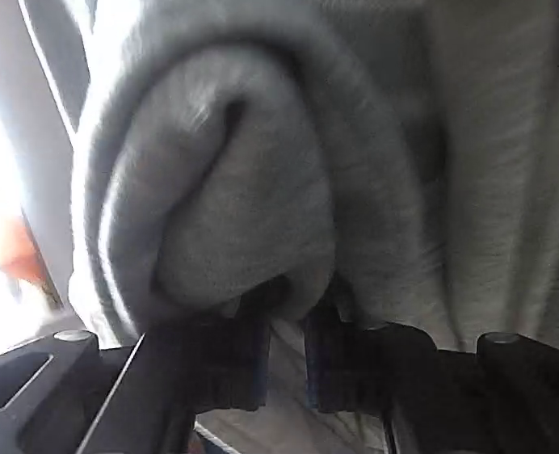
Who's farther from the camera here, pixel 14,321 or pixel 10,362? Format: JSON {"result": "pixel 14,321"}
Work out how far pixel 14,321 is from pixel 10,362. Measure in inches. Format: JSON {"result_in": 75.2}
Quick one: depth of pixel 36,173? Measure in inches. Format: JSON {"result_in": 55.6}
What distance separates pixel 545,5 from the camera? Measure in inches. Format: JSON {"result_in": 3.4}
